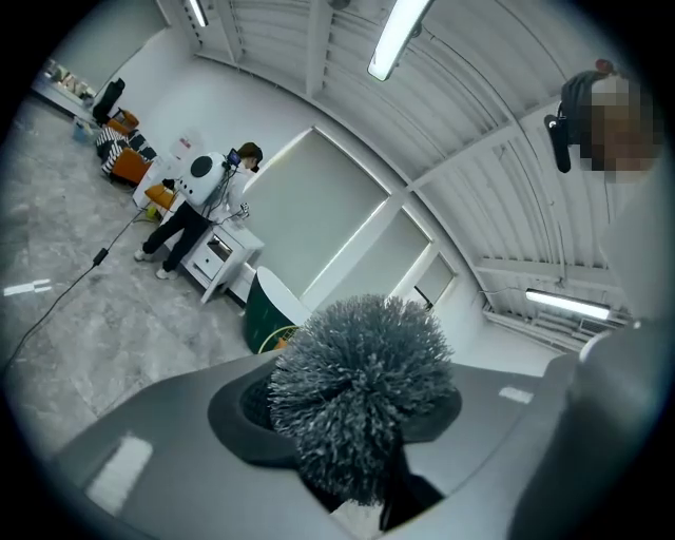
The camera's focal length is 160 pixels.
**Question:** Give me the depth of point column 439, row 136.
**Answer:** 45.0in.

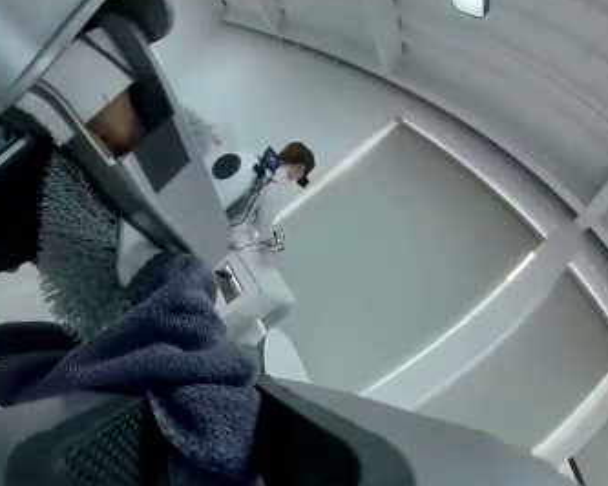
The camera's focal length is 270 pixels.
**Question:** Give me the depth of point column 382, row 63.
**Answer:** 85.9in.

